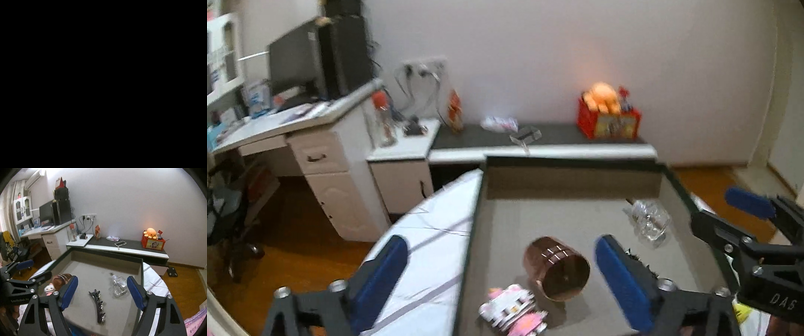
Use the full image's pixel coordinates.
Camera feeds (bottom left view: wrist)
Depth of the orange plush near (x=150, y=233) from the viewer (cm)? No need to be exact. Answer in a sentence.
Looking through the camera, the orange plush near (x=150, y=233) is about 85 cm away.
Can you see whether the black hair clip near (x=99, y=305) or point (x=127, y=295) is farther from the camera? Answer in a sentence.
Between the black hair clip near (x=99, y=305) and point (x=127, y=295), the object deeper in the scene is point (x=127, y=295).
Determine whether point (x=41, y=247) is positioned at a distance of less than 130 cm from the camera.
No.
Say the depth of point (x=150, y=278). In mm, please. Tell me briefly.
The camera is separated from point (x=150, y=278) by 231 mm.
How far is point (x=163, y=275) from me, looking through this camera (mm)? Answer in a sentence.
In this image, the depth of point (x=163, y=275) is roughly 933 mm.
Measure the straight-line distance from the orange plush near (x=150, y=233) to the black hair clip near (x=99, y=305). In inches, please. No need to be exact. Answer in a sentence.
The black hair clip near (x=99, y=305) lies at a distance from the orange plush near (x=150, y=233) of about 40 in.
